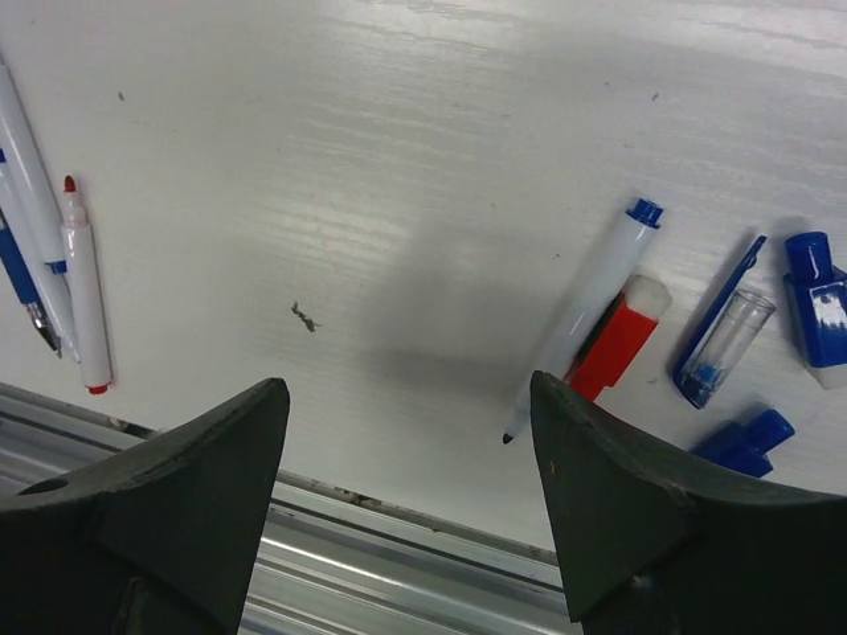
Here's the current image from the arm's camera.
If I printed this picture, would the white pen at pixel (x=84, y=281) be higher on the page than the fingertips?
Yes.
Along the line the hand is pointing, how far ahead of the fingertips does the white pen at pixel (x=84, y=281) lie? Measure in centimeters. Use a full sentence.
The approach depth from the fingertips to the white pen at pixel (x=84, y=281) is about 6 cm.
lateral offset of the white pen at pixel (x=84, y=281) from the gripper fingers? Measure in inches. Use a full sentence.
To line the gripper up with the white pen at pixel (x=84, y=281), it needs to move 5 in left.
